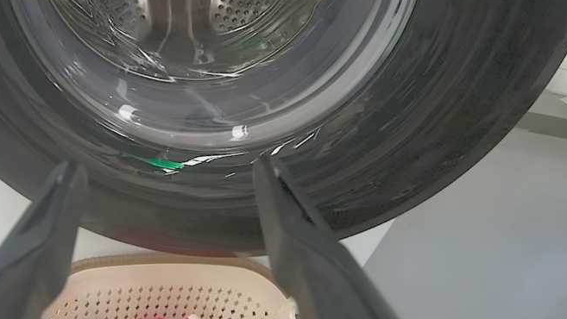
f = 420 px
How far are the surface at (x=552, y=99) and the surface at (x=230, y=281) from each other?
[A] 2846 mm
[B] 1364 mm
B
How far are the surface at (x=318, y=86) and the surface at (x=40, y=42) from each other?
[A] 135 mm
[B] 236 mm
B
How far are the surface at (x=192, y=243) and the surface at (x=431, y=74) from each other?
[A] 136 mm
[B] 239 mm
B
How far off is the surface at (x=318, y=86) from whoever took this picture?
[A] 744 mm
[B] 372 mm
[C] 1486 mm
B
Work out how far the surface at (x=192, y=243) is from the camera's viewpoint.
[A] 383 mm
[B] 192 mm
A
What's nearer the camera in this picture, the surface at (x=230, y=281) or the surface at (x=40, y=42)?
[A] the surface at (x=40, y=42)
[B] the surface at (x=230, y=281)
A
